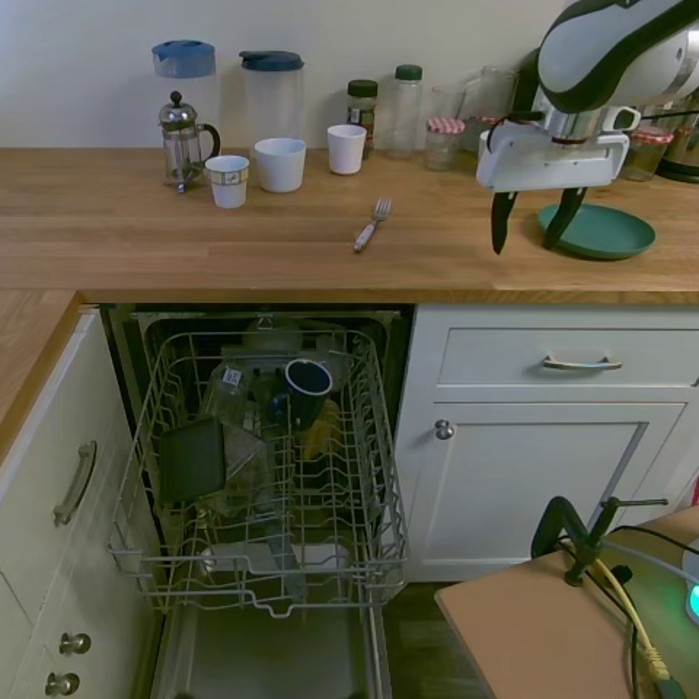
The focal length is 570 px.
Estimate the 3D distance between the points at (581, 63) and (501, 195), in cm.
22.8
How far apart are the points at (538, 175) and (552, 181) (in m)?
0.026
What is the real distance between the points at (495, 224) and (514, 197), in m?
0.049
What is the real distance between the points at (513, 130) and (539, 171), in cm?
7.0
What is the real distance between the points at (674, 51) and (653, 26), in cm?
8.8
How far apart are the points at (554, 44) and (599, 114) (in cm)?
16.0
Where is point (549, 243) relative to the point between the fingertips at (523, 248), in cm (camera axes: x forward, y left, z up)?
0.4, -4.0, 0.7
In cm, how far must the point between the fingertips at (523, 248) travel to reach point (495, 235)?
5.7
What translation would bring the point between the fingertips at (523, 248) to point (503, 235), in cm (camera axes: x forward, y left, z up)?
-3.6, 4.3, 1.2
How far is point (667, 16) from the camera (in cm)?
47.7
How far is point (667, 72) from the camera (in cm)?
55.9
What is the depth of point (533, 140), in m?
0.707
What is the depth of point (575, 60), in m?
0.545
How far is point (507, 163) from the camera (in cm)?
71.9
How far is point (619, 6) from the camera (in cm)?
50.8
